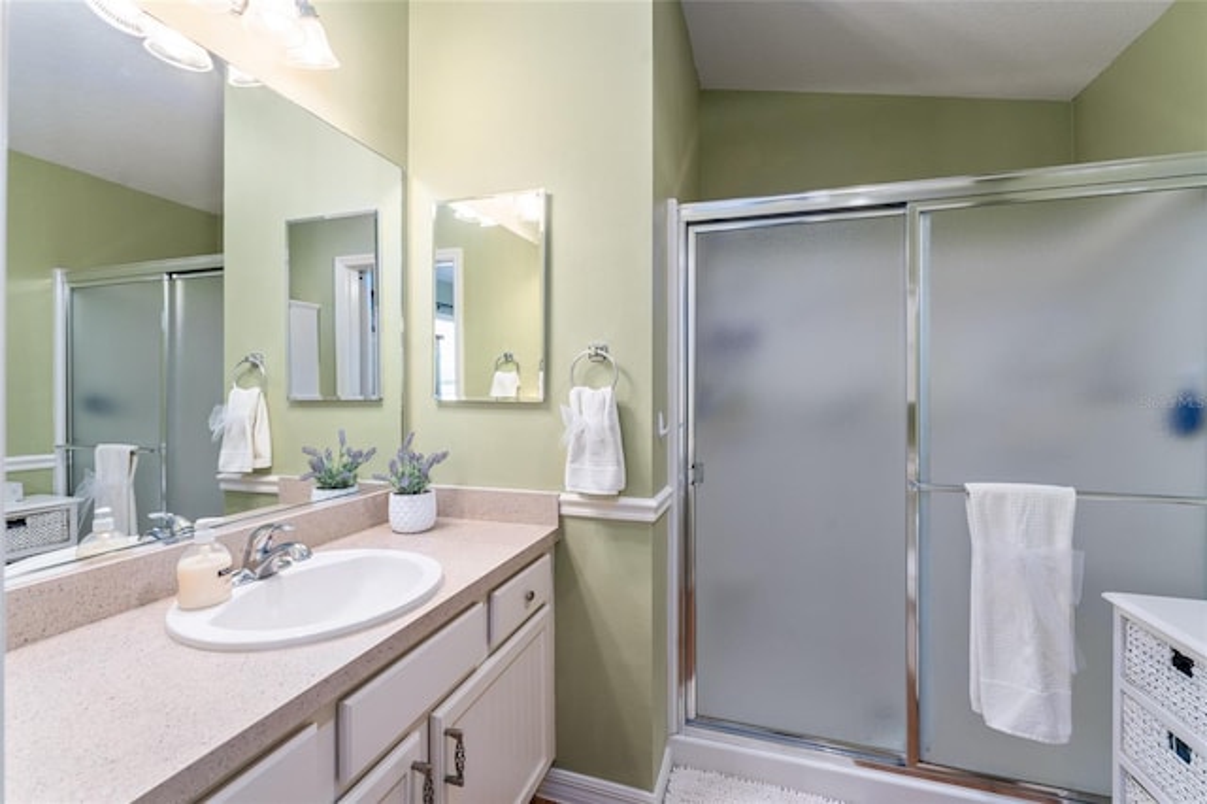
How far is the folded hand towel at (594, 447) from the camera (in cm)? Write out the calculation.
Endpoints: (592, 388), (595, 495)
Actual size ≈ 30.7 cm
Size in the image = √((595 - 592)² + (495 - 388)²) = 107 px
Focal length ≈ 570 px
Depth = focal length × actual size / size in the image = 570 × 30.7 / 107 = 163.5 cm
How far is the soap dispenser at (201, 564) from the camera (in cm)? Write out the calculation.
Endpoints: (203, 529), (203, 609)
Actual size ≈ 15.4 cm
Size in the image = 609 - 529 = 80 px
Depth = focal length × actual size / size in the image = 570 × 15.4 / 80 = 109.7 cm
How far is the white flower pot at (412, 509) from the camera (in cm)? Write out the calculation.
Endpoints: (388, 511), (437, 511)
Actual size ≈ 14.2 cm
Size in the image = 437 - 388 = 49 px
Depth = focal length × actual size / size in the image = 570 × 14.2 / 49 = 165.2 cm
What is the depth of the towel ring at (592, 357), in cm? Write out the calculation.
Endpoints: (569, 370), (619, 370)
Actual size ≈ 14.7 cm
Size in the image = 619 - 569 = 50 px
Depth = focal length × actual size / size in the image = 570 × 14.7 / 50 = 167.6 cm
